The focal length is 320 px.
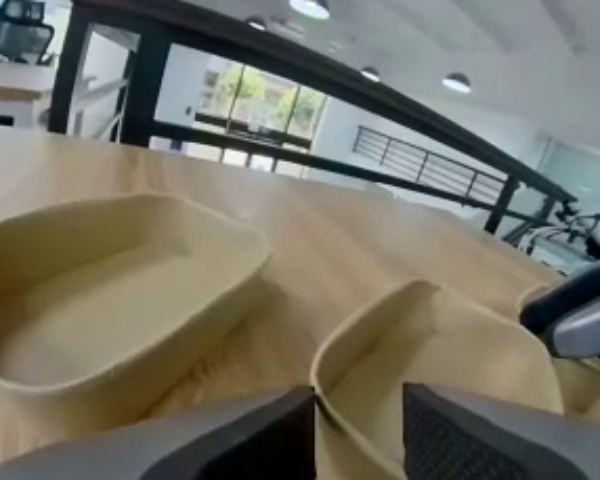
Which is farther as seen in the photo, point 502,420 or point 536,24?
point 536,24

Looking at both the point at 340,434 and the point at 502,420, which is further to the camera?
the point at 340,434

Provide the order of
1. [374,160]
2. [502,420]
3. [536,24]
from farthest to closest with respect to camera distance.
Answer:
[374,160]
[536,24]
[502,420]

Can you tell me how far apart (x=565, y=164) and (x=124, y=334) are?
693.6 centimetres

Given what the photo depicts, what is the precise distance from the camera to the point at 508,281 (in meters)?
0.438

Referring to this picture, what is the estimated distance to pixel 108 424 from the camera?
4.77 inches

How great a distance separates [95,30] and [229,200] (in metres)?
0.451

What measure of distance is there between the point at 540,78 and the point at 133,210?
6.646 m

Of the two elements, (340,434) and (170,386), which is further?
(170,386)

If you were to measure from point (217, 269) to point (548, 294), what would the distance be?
0.250m

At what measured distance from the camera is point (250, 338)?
0.639ft

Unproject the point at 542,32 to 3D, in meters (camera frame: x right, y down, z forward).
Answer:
(3.814, -3.446, 3.634)

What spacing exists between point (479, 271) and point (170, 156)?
53.3 centimetres

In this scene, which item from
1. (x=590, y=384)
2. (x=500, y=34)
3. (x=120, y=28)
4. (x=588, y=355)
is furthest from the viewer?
(x=500, y=34)

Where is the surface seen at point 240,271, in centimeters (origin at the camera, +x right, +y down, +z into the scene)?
(-4.1, 2.2, 22.0)

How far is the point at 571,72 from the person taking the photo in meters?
3.822

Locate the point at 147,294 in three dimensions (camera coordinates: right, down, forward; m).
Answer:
(-0.095, 0.034, 0.193)

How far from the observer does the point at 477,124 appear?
220.58 inches

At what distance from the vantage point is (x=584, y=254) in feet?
3.424

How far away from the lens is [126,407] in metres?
0.128

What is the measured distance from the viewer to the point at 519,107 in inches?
187.06

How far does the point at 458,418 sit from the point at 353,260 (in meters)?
0.276

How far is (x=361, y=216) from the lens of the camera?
0.515 m
